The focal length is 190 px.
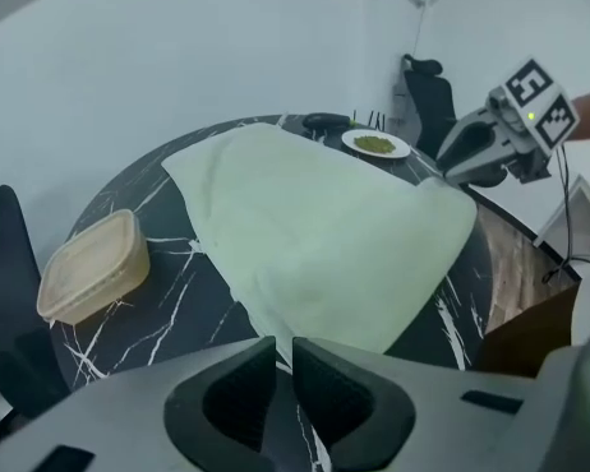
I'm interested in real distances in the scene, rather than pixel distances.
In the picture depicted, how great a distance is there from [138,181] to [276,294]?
41.2cm

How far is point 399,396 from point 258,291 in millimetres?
148

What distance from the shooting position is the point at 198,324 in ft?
0.514

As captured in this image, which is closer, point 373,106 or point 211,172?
point 211,172

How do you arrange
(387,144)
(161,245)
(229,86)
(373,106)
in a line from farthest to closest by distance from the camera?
1. (373,106)
2. (229,86)
3. (387,144)
4. (161,245)

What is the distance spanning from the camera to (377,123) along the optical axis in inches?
43.42

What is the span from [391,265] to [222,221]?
211mm

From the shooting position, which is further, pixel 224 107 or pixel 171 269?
pixel 224 107

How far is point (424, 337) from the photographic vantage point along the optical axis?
0.478ft

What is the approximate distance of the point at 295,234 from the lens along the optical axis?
0.226 m

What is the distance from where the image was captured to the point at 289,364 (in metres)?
0.136

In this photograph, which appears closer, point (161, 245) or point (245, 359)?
point (245, 359)

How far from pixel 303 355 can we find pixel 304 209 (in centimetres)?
19.1

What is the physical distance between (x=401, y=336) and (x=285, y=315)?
107 mm

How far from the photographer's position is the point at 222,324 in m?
0.158

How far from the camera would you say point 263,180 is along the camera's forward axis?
30.5cm

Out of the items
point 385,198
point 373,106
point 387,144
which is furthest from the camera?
point 373,106

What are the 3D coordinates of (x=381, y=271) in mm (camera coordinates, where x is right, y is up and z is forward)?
(90, -36, 190)

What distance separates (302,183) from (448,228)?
22.1 cm

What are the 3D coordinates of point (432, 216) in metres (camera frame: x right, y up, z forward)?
(0.191, 0.029, 0.240)

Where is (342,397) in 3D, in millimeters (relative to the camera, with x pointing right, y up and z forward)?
(21, -66, 63)

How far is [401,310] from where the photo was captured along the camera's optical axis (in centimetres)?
16.2

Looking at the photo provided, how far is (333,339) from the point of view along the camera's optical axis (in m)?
0.147
